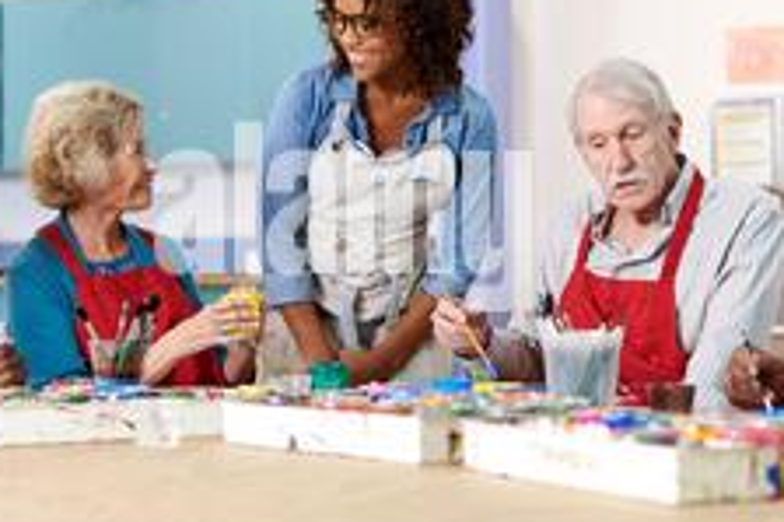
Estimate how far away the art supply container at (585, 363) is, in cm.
267.8
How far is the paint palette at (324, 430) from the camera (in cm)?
245.5
